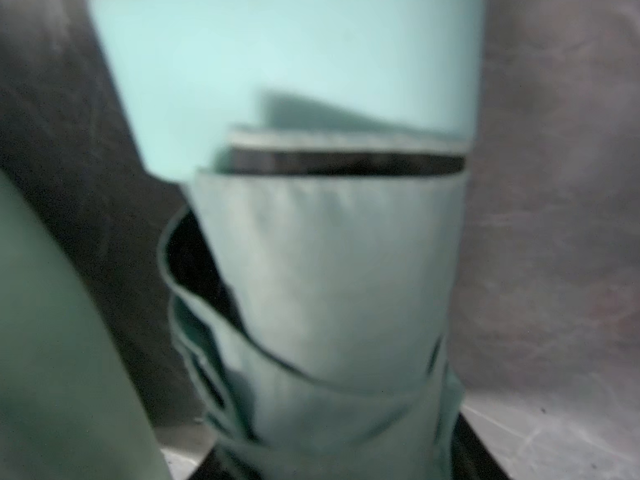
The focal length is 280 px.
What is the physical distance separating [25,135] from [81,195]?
0.064ft

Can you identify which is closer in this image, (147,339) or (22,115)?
(22,115)

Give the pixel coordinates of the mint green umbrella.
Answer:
(338, 268)

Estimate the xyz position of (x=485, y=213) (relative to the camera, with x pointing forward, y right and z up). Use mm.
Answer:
(63, 39, 6)

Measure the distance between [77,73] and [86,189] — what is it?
0.031 metres

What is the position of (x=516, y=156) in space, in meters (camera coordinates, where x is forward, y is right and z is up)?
(0.056, 0.042, 0.017)

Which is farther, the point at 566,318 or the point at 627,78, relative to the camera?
the point at 566,318

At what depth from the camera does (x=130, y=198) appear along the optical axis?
8.7 centimetres

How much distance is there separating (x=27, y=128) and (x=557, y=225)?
0.463ft

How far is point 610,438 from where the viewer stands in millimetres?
86

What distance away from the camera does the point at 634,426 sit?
8.1 centimetres

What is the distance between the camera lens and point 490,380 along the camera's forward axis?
0.087 meters

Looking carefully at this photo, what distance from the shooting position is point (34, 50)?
72 mm

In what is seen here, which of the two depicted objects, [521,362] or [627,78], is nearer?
[627,78]

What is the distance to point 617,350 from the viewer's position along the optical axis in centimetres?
7.1

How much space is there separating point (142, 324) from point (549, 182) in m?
0.139

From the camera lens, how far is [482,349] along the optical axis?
3.23 inches

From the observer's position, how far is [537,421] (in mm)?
90
